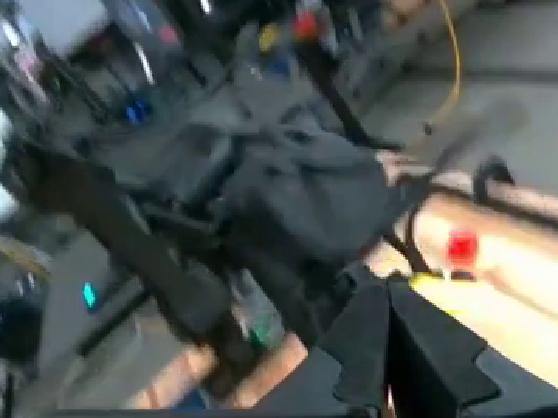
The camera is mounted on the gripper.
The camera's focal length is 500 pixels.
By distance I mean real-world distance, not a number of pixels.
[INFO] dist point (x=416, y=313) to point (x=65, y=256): 1562 millimeters
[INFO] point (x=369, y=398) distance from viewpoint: 58 millimeters
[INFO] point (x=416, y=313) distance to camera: 85 millimeters
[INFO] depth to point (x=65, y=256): 1512 millimeters
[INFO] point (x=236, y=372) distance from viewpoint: 730 millimeters
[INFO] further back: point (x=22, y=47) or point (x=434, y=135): Point (x=22, y=47)
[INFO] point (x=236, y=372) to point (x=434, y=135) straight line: 2209 millimeters
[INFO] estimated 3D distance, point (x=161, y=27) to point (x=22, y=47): 2629 millimeters
